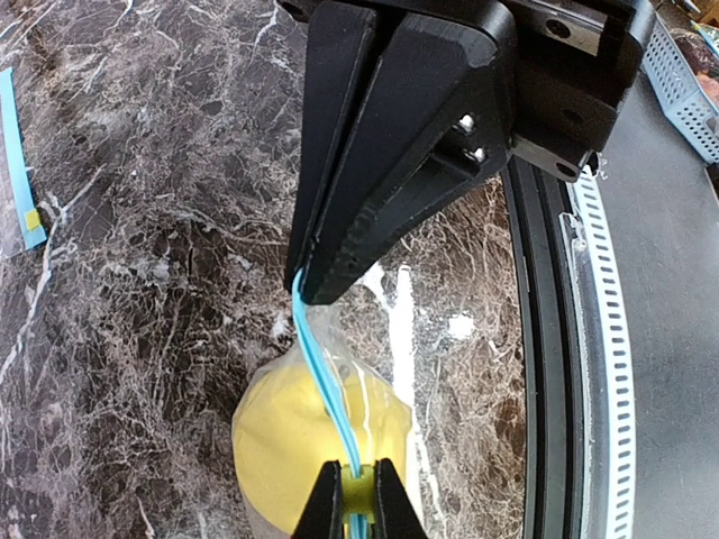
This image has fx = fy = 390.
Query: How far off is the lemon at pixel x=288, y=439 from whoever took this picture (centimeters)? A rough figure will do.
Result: The lemon at pixel x=288, y=439 sits 12 cm from the camera.
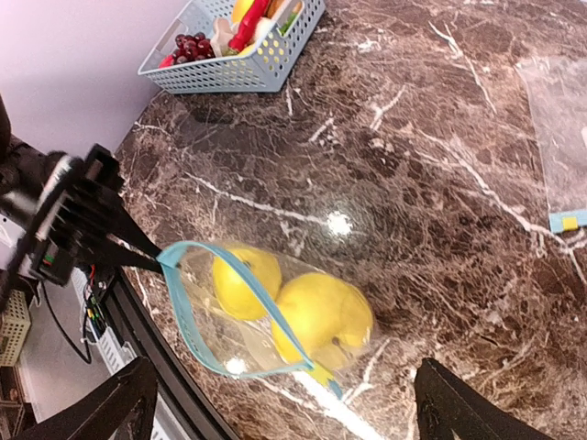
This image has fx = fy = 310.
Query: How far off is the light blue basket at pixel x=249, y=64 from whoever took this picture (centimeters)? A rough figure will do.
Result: The light blue basket at pixel x=249, y=64 sits 35 cm from the camera.
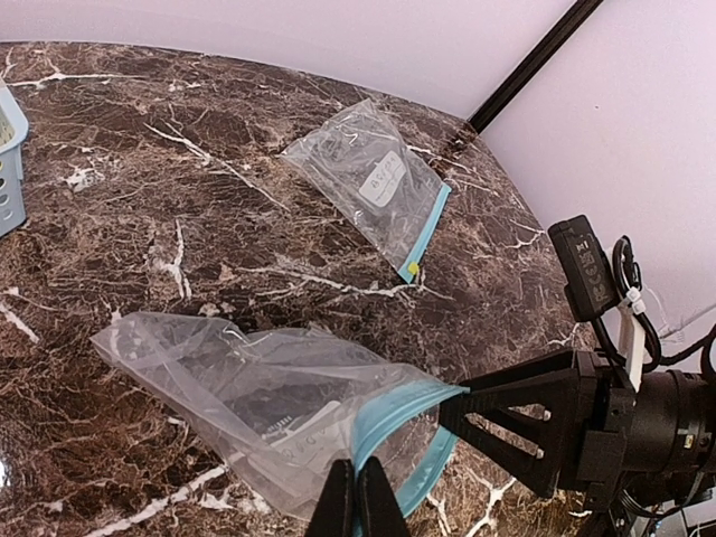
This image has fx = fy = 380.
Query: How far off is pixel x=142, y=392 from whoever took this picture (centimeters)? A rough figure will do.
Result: Pixel x=142, y=392 sits 21 cm from the camera.
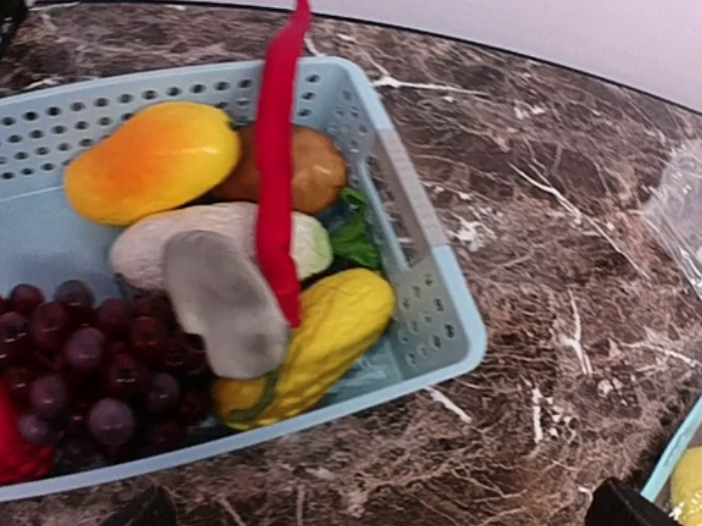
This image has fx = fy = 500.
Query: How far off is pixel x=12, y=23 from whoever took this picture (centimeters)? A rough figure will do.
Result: Pixel x=12, y=23 sits 38 cm from the camera.
